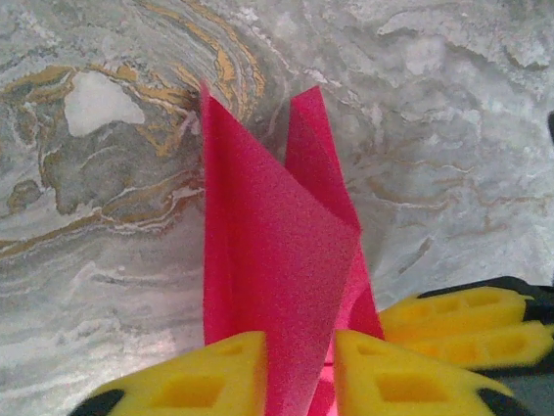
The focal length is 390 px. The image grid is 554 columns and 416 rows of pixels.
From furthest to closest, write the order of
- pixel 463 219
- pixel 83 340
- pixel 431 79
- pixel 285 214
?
1. pixel 463 219
2. pixel 431 79
3. pixel 83 340
4. pixel 285 214

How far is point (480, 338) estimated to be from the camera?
0.11 m

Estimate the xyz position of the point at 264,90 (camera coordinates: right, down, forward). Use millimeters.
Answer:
(-4, -42, 138)

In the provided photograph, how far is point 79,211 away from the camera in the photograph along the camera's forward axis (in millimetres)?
120

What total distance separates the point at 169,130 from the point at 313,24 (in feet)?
0.22

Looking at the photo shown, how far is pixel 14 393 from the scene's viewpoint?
0.12 meters

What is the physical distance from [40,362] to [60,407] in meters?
0.02

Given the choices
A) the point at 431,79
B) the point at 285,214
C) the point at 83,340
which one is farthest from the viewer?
the point at 431,79

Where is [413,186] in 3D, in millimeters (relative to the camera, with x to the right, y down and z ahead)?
(64, -10, 177)

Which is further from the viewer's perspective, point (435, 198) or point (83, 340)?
point (435, 198)

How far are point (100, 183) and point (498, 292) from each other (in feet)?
0.46

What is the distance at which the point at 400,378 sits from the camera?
0.07 m

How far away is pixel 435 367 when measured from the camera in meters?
0.07

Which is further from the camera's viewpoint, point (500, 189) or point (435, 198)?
point (500, 189)

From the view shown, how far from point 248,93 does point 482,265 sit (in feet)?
0.53

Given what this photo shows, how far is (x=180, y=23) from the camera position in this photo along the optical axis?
0.12 m

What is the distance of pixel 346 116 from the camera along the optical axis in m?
0.15

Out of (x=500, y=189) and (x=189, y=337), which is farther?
(x=500, y=189)

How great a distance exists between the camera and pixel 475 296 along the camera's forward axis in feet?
0.44

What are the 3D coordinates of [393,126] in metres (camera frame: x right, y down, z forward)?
(0.051, -0.036, 0.166)

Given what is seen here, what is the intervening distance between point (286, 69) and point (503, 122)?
0.425ft

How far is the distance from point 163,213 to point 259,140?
0.139 feet

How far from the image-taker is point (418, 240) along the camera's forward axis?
7.23 inches
